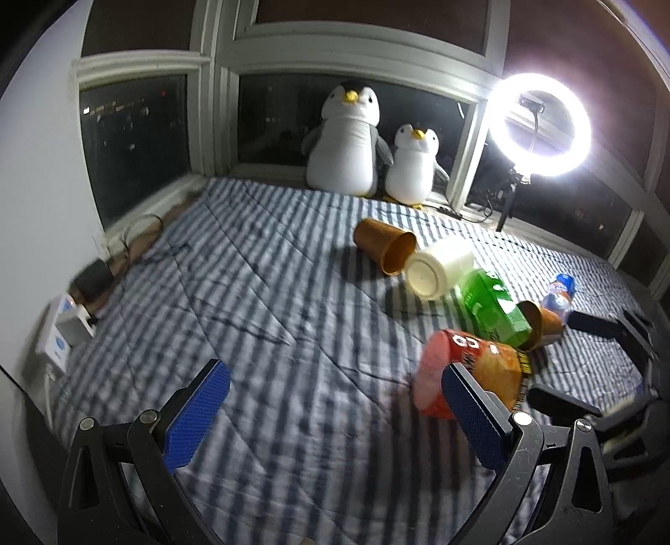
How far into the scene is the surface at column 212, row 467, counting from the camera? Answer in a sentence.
The scene depth at the surface at column 212, row 467 is 16.7 cm.

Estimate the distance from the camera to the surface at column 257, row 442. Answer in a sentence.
The surface at column 257, row 442 is at a depth of 19.4 cm.

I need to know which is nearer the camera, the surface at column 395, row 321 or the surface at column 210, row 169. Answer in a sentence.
Of the surface at column 395, row 321 and the surface at column 210, row 169, the shallower in depth is the surface at column 395, row 321.

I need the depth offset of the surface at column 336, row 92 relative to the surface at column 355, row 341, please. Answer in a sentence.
Along the depth axis, the surface at column 336, row 92 lies beyond the surface at column 355, row 341 by 17.2 cm.

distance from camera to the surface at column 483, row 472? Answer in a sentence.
The depth of the surface at column 483, row 472 is 17.7 cm.

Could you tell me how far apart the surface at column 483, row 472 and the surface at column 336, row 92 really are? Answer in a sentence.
The segment joining the surface at column 483, row 472 and the surface at column 336, row 92 has a length of 70.7 cm.

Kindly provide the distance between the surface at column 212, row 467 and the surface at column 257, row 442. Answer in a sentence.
The estimated distance from the surface at column 257, row 442 to the surface at column 212, row 467 is 5.1 cm.

